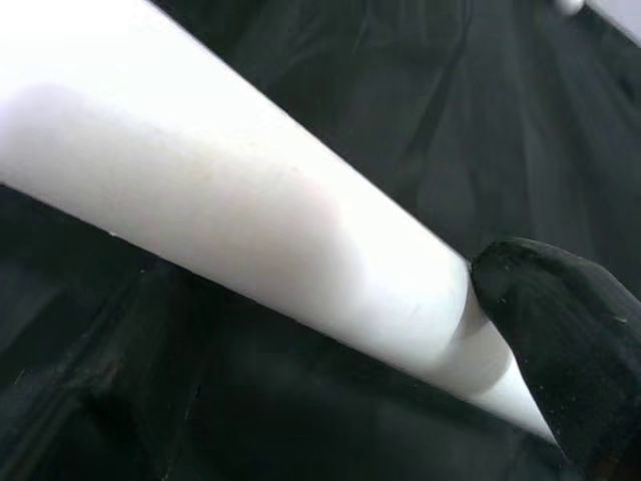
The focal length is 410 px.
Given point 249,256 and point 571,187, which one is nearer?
point 249,256

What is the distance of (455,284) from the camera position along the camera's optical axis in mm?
90

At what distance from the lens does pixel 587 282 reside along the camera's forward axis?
0.066 metres

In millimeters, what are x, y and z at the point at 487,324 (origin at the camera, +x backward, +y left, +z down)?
(-95, -38, 20)

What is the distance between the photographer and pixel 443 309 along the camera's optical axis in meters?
0.088

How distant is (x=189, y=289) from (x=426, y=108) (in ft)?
0.613

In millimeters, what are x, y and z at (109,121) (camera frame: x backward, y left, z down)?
(-56, 30, -16)

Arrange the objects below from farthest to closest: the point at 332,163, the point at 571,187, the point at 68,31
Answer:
the point at 571,187 → the point at 332,163 → the point at 68,31

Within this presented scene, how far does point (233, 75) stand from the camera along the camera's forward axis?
0.067 metres

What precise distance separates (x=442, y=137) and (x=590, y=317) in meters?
0.172

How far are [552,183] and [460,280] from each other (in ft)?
0.690

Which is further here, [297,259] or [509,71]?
[509,71]

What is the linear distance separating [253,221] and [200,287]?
0.075ft

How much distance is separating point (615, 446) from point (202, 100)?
78 mm

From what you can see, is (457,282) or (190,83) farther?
(457,282)

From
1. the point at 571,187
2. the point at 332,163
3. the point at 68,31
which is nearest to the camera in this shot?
the point at 68,31

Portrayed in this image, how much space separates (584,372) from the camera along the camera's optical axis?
0.199 ft

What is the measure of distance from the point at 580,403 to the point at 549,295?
0.018m

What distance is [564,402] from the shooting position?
6.4cm

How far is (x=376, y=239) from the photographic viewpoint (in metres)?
0.078

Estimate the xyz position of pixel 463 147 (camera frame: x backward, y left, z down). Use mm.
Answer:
(-226, -77, -51)

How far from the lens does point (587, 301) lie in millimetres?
64

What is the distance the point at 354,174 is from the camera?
7.9cm
